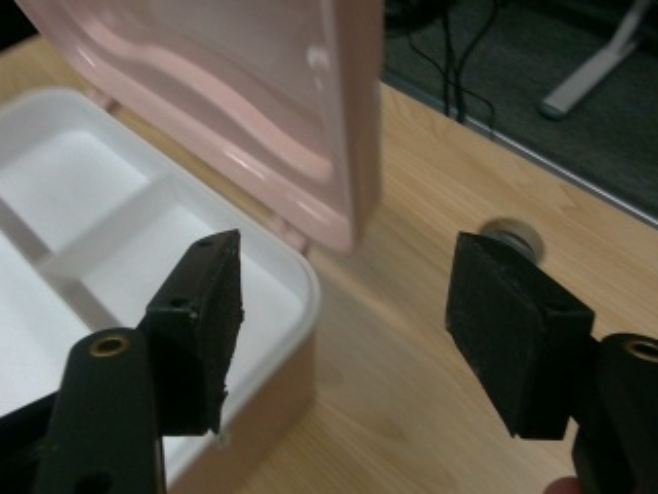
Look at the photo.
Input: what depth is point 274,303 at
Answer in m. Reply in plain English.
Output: Measured from the camera, point 274,303 is 0.201 m away.
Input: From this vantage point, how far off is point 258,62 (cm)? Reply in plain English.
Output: The z-distance from the camera to point 258,62 is 16.4 cm.
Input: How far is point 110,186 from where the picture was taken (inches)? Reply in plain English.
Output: Point 110,186 appears at a camera distance of 9.5 in.
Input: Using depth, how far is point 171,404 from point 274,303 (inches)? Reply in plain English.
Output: The distance from point 171,404 to point 274,303 is 5.0 in.
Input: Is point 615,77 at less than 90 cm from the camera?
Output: No
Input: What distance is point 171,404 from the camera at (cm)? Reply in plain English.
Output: The camera sees point 171,404 at a depth of 7.3 cm.
